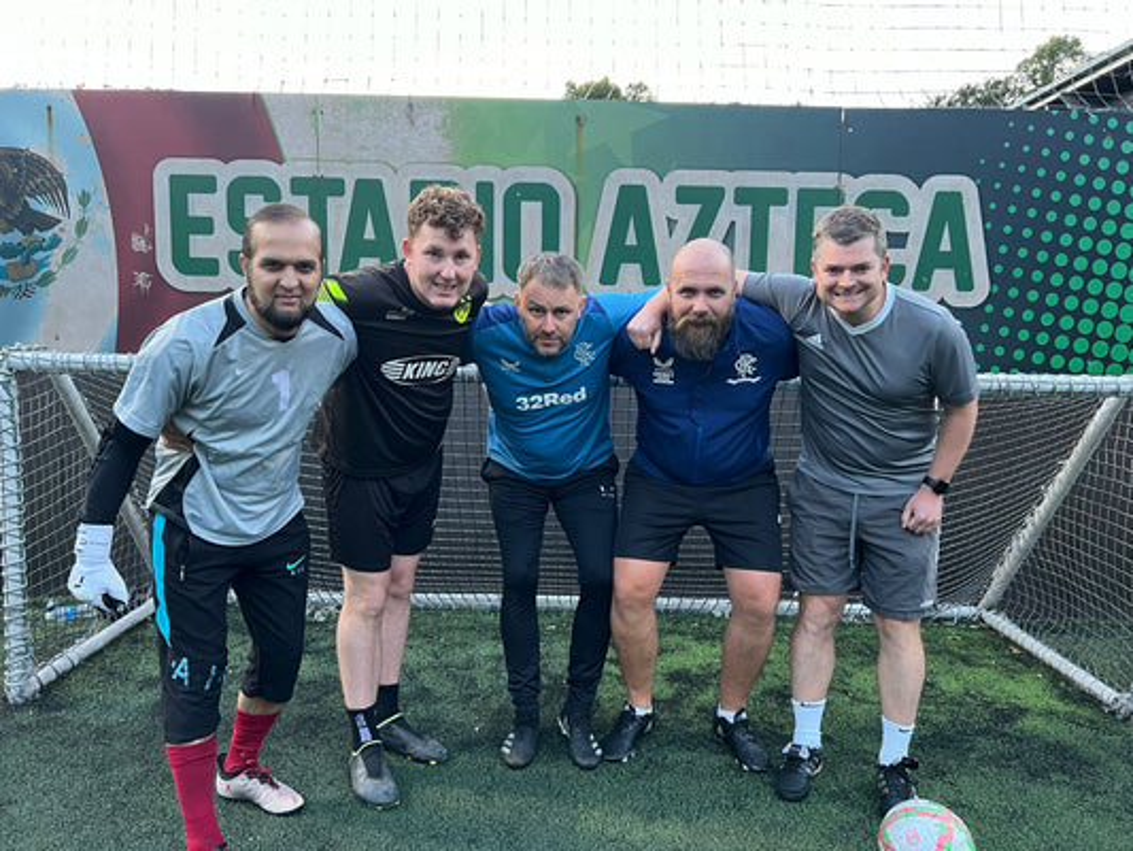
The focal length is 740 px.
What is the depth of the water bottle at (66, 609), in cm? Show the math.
Endpoints: (45, 608), (96, 615)
Physical size ~ 27.5 cm
Size in the image = sqrt((96 - 45)**2 + (615 - 608)**2) = 51 px
Depth = focal length * physical size / size in the image = 740 * 27.5 / 51 = 399.0 cm
